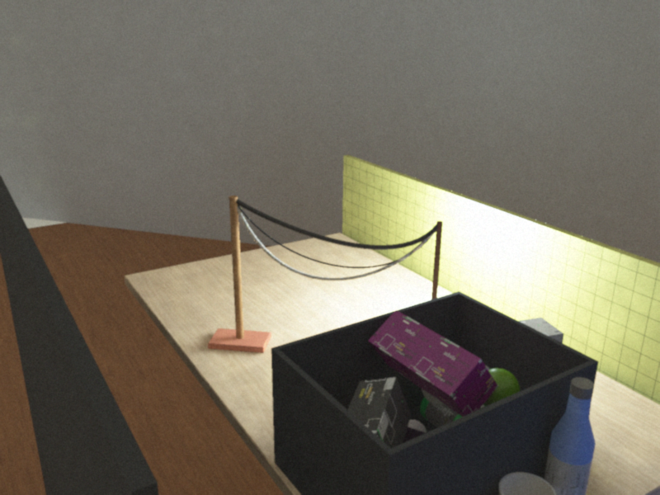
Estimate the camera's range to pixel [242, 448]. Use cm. It's 246.5 cm away.
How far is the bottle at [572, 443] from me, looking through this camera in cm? The bottle at [572, 443] sits about 89.1 cm away.
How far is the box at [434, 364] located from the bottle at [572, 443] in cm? Roughly 21.9 cm in a straight line.
